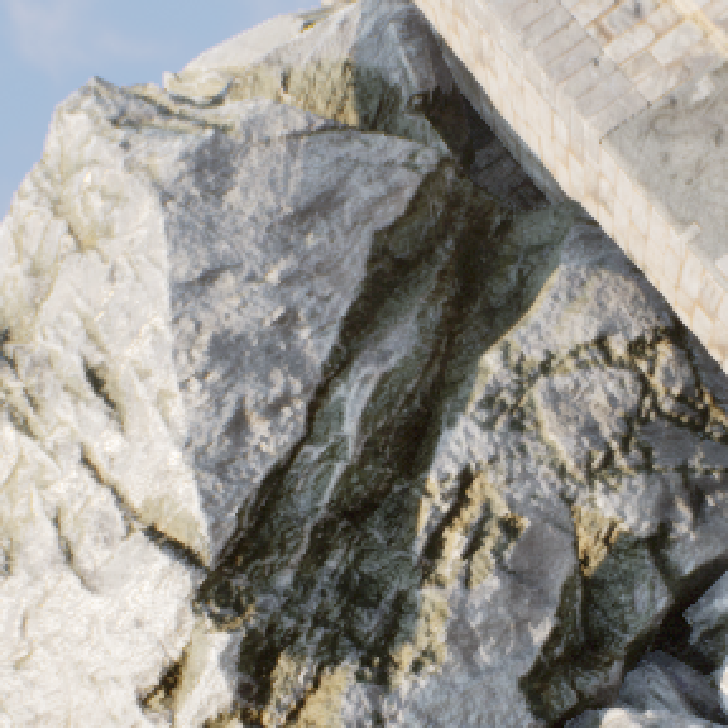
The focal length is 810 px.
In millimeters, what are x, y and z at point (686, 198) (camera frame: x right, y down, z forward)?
(4126, -2051, 10468)

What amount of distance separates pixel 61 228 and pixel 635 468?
10.0 metres

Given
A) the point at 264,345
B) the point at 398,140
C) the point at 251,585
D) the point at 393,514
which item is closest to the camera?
the point at 251,585

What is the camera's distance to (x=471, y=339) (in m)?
12.3

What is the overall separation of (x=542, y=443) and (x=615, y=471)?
1048 millimetres

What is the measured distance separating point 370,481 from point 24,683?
5.51 m

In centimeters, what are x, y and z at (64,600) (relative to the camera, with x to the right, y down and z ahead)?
(-383, 311, 1069)

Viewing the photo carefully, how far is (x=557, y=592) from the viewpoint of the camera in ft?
30.6

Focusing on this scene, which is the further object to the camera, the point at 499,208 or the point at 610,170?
the point at 499,208

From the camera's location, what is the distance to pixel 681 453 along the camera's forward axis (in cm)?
1058

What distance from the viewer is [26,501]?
12.3 meters

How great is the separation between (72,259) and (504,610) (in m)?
8.90

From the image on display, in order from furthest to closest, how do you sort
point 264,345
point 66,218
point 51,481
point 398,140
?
point 66,218 → point 398,140 → point 51,481 → point 264,345

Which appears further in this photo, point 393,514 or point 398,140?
point 398,140

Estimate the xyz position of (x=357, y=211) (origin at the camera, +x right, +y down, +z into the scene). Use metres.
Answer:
(0.00, -2.11, 12.67)

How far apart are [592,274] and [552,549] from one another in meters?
4.51

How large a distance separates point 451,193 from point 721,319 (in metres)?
4.85

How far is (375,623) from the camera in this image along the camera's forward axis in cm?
933

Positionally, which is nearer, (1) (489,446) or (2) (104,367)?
(1) (489,446)

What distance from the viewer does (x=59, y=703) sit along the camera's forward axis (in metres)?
10.5

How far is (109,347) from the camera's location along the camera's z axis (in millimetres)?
12095

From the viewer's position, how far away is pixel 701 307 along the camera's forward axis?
10.8 metres

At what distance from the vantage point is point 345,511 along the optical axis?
10177 millimetres
